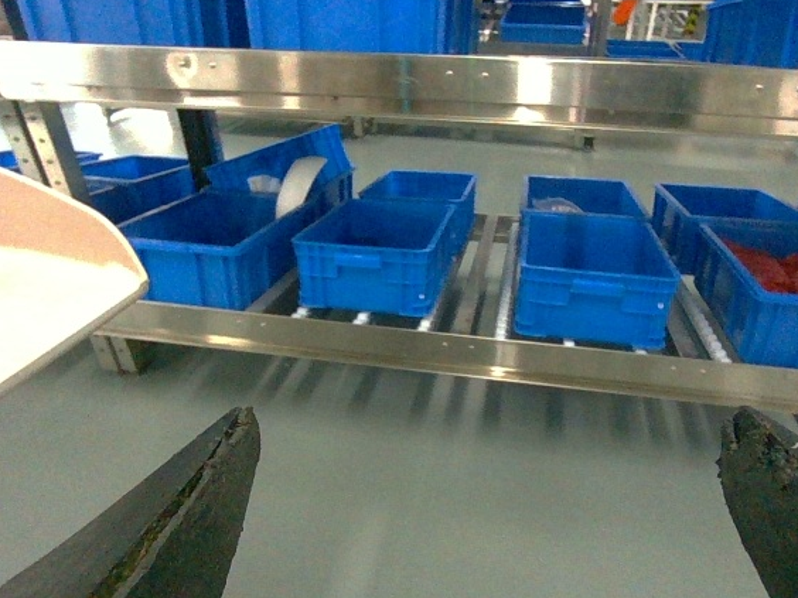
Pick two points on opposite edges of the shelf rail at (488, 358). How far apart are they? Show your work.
Real size ≈ 9.1 cm
Endpoints: (487, 379), (491, 338)
Size in the image = √((491 − 487)² + (379 − 338)²) = 41 px
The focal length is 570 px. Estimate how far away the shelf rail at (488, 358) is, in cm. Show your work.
Depth = focal length × real size / size in the image = 570 × 9.1 / 41 = 126.5 cm
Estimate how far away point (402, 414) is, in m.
1.508
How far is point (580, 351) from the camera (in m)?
1.156
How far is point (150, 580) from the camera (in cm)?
6.7
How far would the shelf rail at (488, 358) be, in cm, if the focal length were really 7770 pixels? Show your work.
Depth = focal length × real size / size in the image = 7770 × 9.1 / 41 = 1724.6 cm
